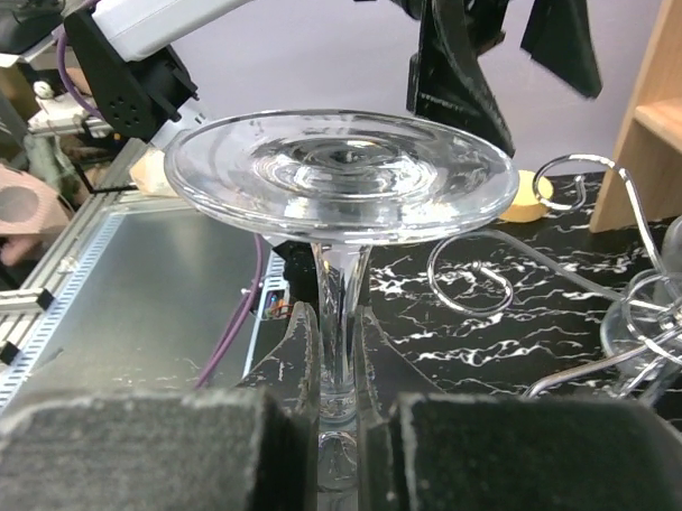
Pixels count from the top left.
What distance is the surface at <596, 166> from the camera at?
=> About 0.817 m.
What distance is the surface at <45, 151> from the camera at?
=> About 2.136 m.
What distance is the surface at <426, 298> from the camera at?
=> About 0.644 m.
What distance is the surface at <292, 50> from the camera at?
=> About 0.729 m.
